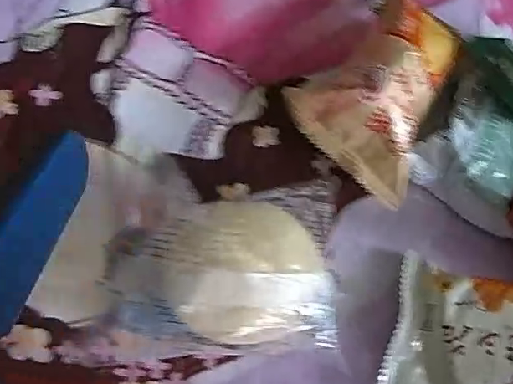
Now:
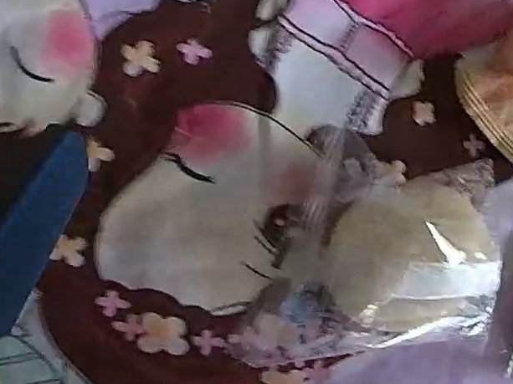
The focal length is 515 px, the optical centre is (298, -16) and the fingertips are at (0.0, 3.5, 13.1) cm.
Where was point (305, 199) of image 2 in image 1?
[146, 222]
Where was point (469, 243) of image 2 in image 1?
[282, 255]
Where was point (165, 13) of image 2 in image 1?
[20, 64]
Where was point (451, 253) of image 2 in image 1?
[256, 264]
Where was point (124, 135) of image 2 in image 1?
out of view
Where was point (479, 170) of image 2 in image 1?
[313, 186]
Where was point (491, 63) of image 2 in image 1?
[326, 82]
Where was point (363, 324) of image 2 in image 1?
[205, 336]
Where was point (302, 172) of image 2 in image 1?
[143, 197]
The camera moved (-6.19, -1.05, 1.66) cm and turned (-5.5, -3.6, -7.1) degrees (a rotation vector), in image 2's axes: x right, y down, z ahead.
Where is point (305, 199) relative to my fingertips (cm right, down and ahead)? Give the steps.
Match in image 1: (146, 222)
Lens distortion: too large to triangulate
Depth by eye ≈ 18.3 cm
Right of the camera ≈ 0.3 cm
Down from the camera ≈ 8.2 cm
From the fingertips = (right, down, depth) - fingertips = (0.3, 8.2, 18.3) - (0.0, 3.5, 13.1) = (0.3, 4.7, 5.2) cm
Between the fingers? no
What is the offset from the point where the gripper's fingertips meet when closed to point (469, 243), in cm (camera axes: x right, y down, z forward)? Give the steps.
Match in image 1: (282, 255)
Lens distortion: too large to triangulate
Depth by eye ≈ 15.0 cm
Right of the camera ≈ 5.8 cm
Down from the camera ≈ 8.7 cm
From the fingertips = (right, down, depth) - fingertips = (5.8, 8.7, 15.0) - (0.0, 3.5, 13.1) = (5.8, 5.2, 1.9) cm
Between the fingers? no
